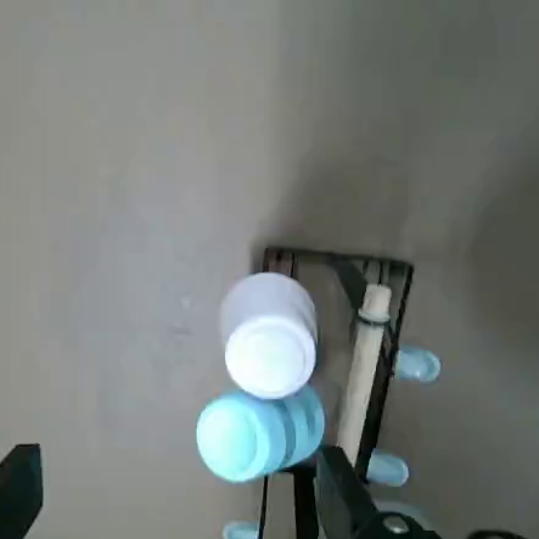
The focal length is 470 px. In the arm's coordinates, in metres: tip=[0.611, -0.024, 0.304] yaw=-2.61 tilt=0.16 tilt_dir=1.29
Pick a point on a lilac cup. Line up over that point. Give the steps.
Lilac cup: pixel (270, 332)
Spot straight below the gripper: (227, 317)
Offset right in the picture ≈ 0.028 m
Offset up in the picture ≈ 0.000 m
Picture right, in the arm's axes = (cos(yaw), sin(yaw)) = (cos(-2.61), sin(-2.61)) = (-0.862, -0.507)
Picture up, in the arm's axes = (-sin(yaw), cos(yaw)) = (0.507, -0.862)
Move = offset right × picture right + offset up × picture up = 0.028 × (-0.862, -0.507) + 0.000 × (0.507, -0.862) = (-0.024, -0.014) m
Target = tip + move = (0.611, -0.024) + (-0.024, -0.014) = (0.587, -0.038) m
Length of the move = √((-0.024)² + (-0.014)²) = 0.028 m
Lined up already (within 0.02 m)? 0.028 ≥ 0.02, so no
